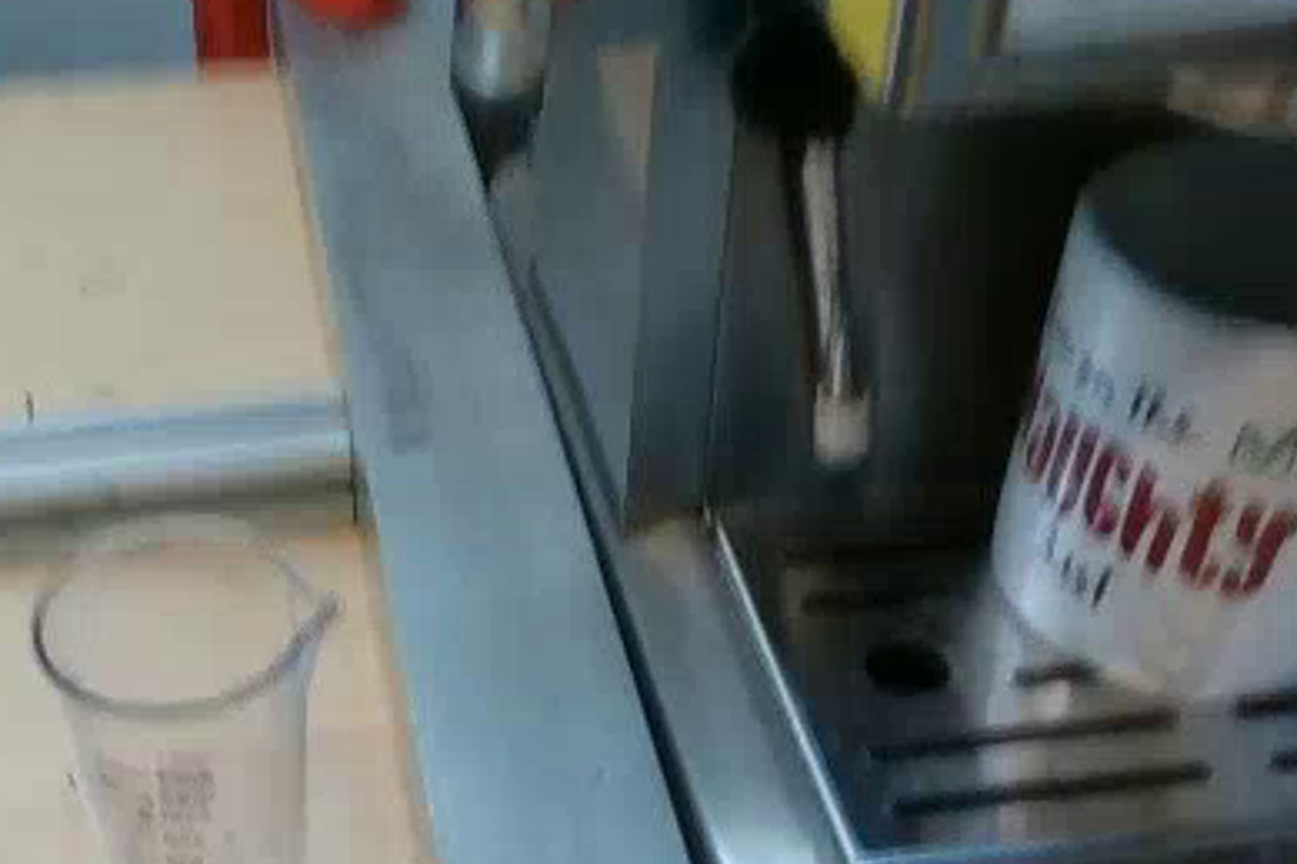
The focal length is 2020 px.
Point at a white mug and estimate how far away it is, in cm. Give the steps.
Pixel: (1198, 498)
Edges: (1191, 138), (1191, 698)
Size in pixels = 698 - 138 = 560 px
Physical size: about 11.6 cm
Depth = focal length * physical size / size in pixels = 2020 * 11.6 / 560 = 41.8 cm
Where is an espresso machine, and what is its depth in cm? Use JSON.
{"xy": [865, 21], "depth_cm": 29.8}
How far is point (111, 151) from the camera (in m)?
0.723
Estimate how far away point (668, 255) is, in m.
0.436
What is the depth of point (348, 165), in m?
0.624
